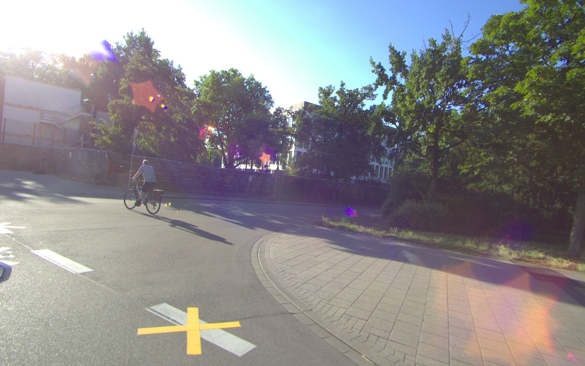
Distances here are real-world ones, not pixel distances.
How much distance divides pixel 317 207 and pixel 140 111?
14.8m

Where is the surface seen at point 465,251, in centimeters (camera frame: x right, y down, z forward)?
(590, 199, 1035)

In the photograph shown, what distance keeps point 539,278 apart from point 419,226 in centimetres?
675

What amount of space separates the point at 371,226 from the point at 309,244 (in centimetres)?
715

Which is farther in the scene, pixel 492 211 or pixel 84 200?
pixel 492 211

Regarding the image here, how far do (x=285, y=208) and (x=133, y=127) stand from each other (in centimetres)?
1167

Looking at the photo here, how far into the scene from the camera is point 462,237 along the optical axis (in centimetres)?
1304

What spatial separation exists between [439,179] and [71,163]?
25.0 meters

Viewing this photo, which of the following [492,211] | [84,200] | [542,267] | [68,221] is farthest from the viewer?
[492,211]

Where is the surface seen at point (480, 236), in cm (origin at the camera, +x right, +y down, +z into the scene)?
(872, 203, 1401)

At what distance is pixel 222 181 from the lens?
24.4 meters

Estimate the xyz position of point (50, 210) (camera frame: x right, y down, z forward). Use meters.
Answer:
(-7.21, 0.55, 8.90)

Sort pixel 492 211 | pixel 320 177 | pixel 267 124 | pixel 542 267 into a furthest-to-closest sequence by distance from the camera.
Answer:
pixel 320 177
pixel 267 124
pixel 492 211
pixel 542 267

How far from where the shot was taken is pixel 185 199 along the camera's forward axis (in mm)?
19227

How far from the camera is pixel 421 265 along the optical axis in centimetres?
710

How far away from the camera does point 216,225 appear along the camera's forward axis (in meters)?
10.0

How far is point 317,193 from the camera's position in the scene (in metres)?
30.8

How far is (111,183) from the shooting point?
1994cm

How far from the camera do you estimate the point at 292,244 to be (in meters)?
8.17

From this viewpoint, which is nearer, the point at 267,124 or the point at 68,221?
the point at 68,221

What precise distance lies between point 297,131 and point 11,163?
25838 millimetres

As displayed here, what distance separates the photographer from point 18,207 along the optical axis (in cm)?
869
